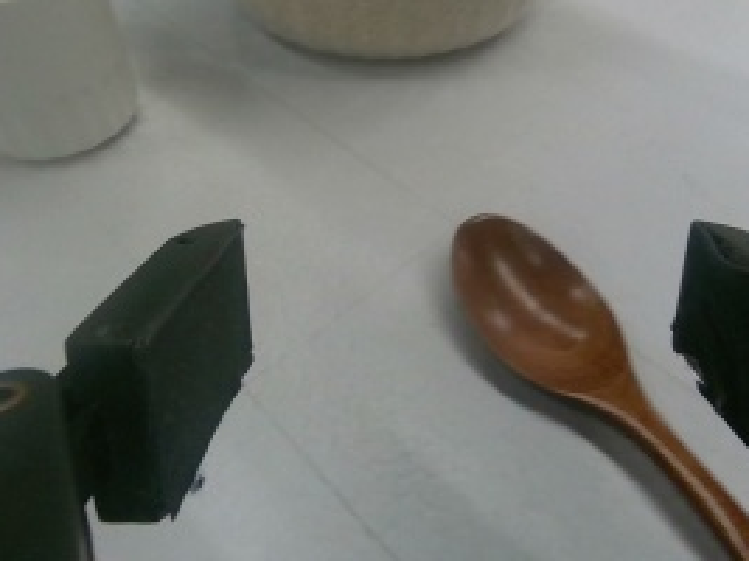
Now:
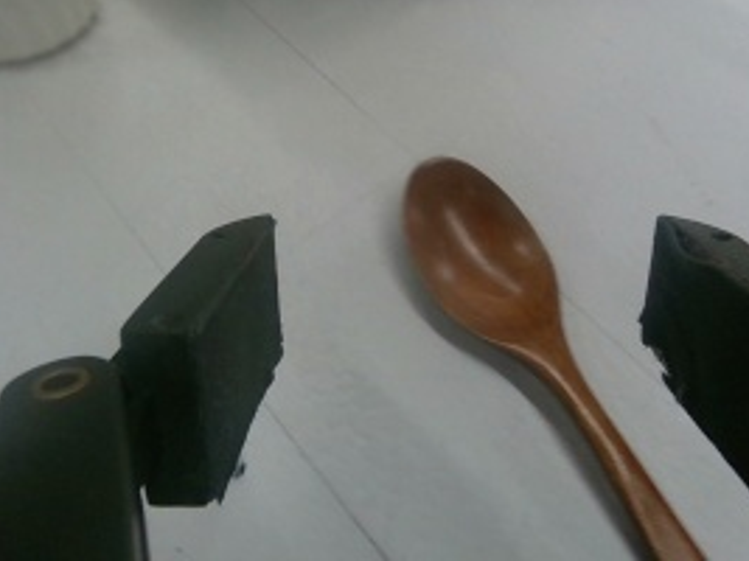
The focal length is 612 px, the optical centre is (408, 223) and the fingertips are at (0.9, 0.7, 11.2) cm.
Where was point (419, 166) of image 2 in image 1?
[463, 224]
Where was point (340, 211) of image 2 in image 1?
[385, 277]
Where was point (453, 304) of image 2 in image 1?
[513, 357]
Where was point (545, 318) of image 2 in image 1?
[613, 365]
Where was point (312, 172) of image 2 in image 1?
[353, 242]
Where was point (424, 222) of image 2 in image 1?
[475, 273]
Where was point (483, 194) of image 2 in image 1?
[531, 246]
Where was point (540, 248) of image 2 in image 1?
[596, 296]
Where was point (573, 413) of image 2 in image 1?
[661, 464]
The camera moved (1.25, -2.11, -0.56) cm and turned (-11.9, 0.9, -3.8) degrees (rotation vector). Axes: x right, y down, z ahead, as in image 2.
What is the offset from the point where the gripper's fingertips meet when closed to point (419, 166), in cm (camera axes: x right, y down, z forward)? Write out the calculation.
In image 1: (463, 224)
Lens distortion: small
Corrected for the turn = (463, 224) rotated by (11.9, -0.9, 3.8) degrees = (458, 99)
Disparity in y = 99 - 166 = -67 px
Pixels from centre = 99 - 223 = -124 px
Depth = (focal length * move down - pixels from centre * move ahead) / disparity = (612 * (-2.11) - (-124) * (-0.56)) / (-67) = (-1291.32 - 69.44) / (-67) = -1360.76 / (-67) = 20.3 cm
Right of the camera = (x - centre x) * depth / focal length = (419 - 408) * 20.3 / 612 = 0.4 cm
Down from the camera = (y - centre y) * depth / focal length = (166 - 223) * 20.3 / 612 = -1.9 cm
From the fingertips = (right, down, depth) - fingertips = (0.4, -1.9, 20.3) - (0.9, 0.7, 11.2) = (-0.5, -2.6, 9.1) cm
Between the fingers? no
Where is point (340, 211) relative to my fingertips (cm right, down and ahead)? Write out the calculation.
In image 1: (385, 277)
Lens distortion: small
Corrected for the turn = (385, 277) rotated by (11.9, -0.9, 3.8) degrees = (376, 148)
Disparity in y = 148 - 211 = -63 px
Pixels from centre = 148 - 223 = -75 px
Depth = (focal length * move down - pixels from centre * move ahead) / disparity = (612 * (-2.11) - (-75) * (-0.56)) / (-63) = (-1291.32 - 42) / (-63) = -1333.32 / (-63) = 21.2 cm
Right of the camera = (x - centre x) * depth / focal length = (340 - 408) * 21.2 / 612 = -2.4 cm
Down from the camera = (y - centre y) * depth / focal length = (211 - 223) * 21.2 / 612 = -0.4 cm
From the fingertips = (right, down, depth) - fingertips = (-2.4, -0.4, 21.2) - (0.9, 0.7, 11.2) = (-3.3, -1.1, 10.0) cm
Between the fingers? no
